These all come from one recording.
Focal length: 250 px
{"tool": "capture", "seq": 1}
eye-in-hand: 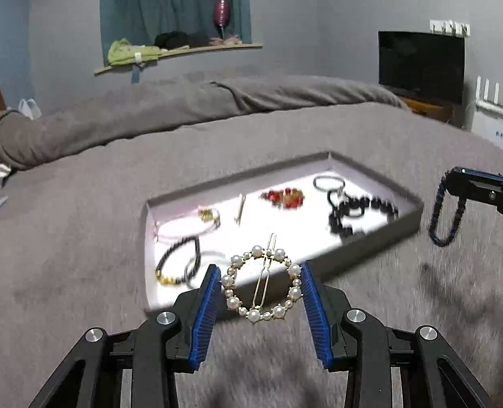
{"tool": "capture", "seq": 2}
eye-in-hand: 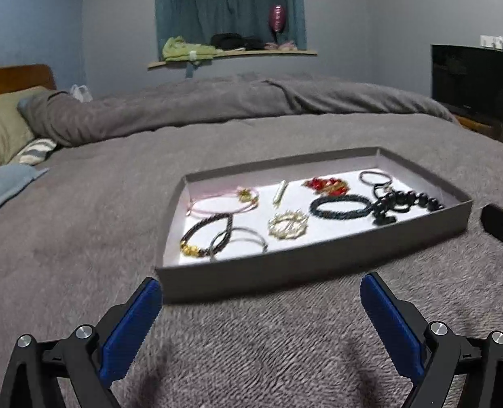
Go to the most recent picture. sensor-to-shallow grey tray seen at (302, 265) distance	6 in
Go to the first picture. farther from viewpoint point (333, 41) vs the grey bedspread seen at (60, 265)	point (333, 41)
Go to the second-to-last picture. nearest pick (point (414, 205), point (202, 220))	point (414, 205)
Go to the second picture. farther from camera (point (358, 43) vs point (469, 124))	point (358, 43)
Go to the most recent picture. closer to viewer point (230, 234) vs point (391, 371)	point (391, 371)
